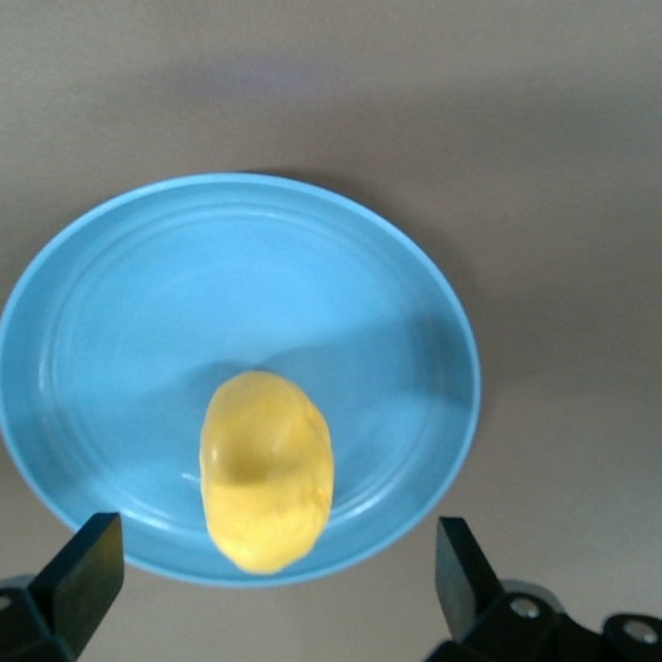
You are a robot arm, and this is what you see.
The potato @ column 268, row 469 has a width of 5.2 centimeters.
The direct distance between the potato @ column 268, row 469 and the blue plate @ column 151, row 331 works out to 7.8 centimeters.
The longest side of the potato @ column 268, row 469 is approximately 8.3 centimeters.
